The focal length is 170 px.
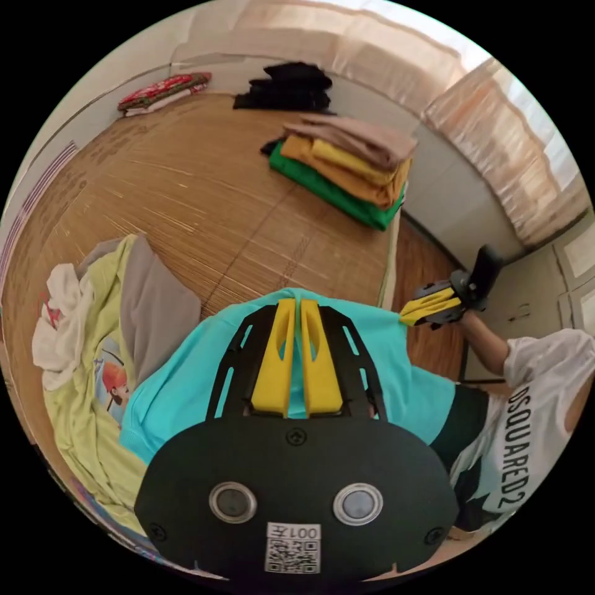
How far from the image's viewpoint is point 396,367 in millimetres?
247

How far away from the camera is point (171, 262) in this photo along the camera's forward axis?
26.1 centimetres

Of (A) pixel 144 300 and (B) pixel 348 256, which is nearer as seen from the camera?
(A) pixel 144 300

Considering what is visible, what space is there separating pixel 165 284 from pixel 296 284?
0.695ft

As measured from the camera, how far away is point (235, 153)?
1.239ft

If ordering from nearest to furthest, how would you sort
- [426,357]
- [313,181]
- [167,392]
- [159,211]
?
[167,392] → [159,211] → [313,181] → [426,357]

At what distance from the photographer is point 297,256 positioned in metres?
0.321

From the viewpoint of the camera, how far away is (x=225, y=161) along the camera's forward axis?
360 mm

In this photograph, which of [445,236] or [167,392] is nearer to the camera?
[167,392]

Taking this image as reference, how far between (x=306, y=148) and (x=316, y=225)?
19.1 cm

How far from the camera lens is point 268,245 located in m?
0.314

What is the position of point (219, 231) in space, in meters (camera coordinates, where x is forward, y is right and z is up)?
(0.300, -0.155, 0.137)

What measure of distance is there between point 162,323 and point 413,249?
1702 millimetres

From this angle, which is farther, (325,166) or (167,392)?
(325,166)

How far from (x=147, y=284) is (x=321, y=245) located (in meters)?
0.314

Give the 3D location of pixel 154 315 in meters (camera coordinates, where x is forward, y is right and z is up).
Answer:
(0.177, -0.188, -0.016)

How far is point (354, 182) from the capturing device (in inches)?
12.74

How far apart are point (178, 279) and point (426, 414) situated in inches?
20.10

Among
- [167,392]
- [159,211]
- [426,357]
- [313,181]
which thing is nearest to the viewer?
[167,392]

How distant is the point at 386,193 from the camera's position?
1.018 ft

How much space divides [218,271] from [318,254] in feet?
0.627

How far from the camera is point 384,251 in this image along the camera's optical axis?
0.393 m

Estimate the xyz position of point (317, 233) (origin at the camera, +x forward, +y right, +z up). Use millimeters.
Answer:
(351, 37, 147)
